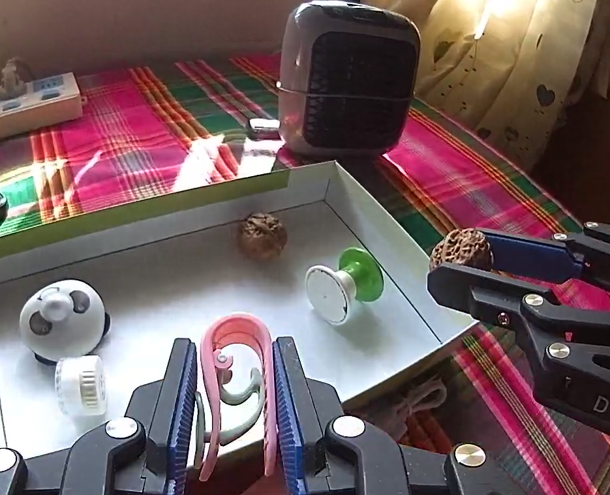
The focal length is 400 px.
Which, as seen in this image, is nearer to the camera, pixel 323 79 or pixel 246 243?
pixel 246 243

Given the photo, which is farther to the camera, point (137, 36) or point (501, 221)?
point (137, 36)

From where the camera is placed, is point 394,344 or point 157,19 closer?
point 394,344

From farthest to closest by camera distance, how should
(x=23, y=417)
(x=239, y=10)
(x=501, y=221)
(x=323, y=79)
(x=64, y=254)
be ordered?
(x=239, y=10), (x=501, y=221), (x=323, y=79), (x=64, y=254), (x=23, y=417)

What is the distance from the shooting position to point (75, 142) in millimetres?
299

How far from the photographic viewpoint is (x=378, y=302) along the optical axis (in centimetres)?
24.0

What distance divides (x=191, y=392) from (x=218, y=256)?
149 millimetres

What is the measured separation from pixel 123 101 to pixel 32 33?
0.181 m

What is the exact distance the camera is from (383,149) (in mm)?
347

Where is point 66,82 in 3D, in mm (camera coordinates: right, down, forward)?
(-237, -172, 333)

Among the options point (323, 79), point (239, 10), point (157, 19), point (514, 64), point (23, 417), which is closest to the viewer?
point (23, 417)

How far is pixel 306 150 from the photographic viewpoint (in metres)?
0.327

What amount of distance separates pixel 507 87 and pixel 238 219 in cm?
68.5

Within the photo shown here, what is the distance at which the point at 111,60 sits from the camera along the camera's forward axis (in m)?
0.441

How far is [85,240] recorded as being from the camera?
8.03 inches

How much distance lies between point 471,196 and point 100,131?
0.350 meters

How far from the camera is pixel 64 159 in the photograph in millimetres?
281

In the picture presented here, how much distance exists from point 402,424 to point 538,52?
0.843 metres

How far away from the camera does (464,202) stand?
0.347 metres

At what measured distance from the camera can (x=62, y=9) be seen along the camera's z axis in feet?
1.192

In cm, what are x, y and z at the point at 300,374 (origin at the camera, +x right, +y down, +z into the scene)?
(0.0, 3.3, 10.0)

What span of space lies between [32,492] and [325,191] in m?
0.262

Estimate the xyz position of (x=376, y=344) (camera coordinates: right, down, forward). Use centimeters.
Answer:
(4.1, 5.4, 21.8)
